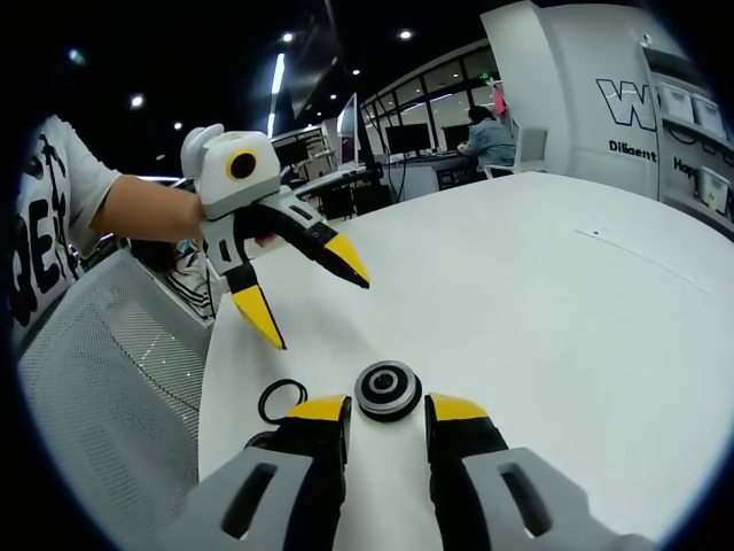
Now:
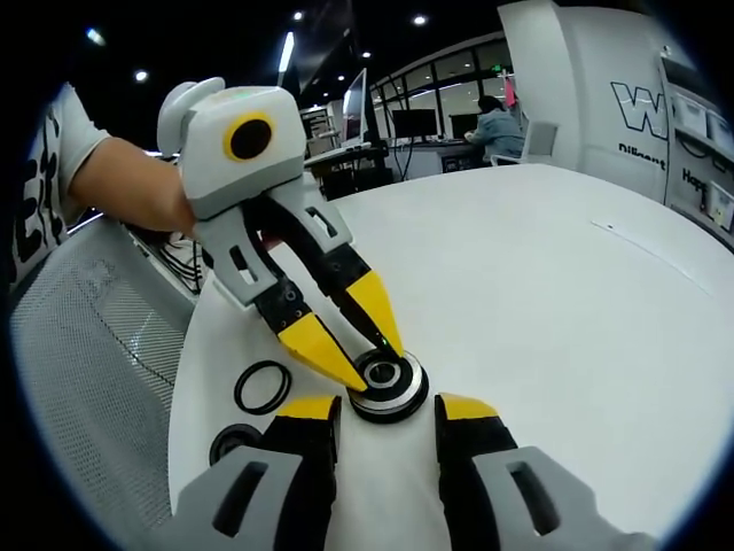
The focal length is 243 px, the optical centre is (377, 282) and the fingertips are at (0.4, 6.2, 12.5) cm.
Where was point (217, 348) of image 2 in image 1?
[238, 368]
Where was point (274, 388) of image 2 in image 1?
[294, 402]
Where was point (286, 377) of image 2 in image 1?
[302, 392]
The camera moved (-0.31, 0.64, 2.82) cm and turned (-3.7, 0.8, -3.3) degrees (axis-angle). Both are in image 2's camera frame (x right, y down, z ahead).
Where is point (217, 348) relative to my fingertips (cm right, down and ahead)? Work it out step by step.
In image 1: (238, 368)
Lens distortion: too large to triangulate
Estimated depth ≈ 18.1 cm
Right of the camera ≈ -14.6 cm
Down from the camera ≈ 6.0 cm
From the fingertips = (right, down, depth) − fingertips = (-14.6, 6.0, 18.1) − (0.4, 6.2, 12.5) = (-15.0, -0.2, 5.6) cm
Would closing now pinch that exact spot? no
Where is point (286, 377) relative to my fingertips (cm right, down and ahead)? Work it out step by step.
In image 1: (302, 392)
Lens distortion: too large to triangulate
Estimated depth ≈ 14.8 cm
Right of the camera ≈ -6.2 cm
Down from the camera ≈ 6.4 cm
From the fingertips = (right, down, depth) − fingertips = (-6.2, 6.4, 14.8) − (0.4, 6.2, 12.5) = (-6.6, 0.2, 2.3) cm
Would closing now pinch that exact spot? no
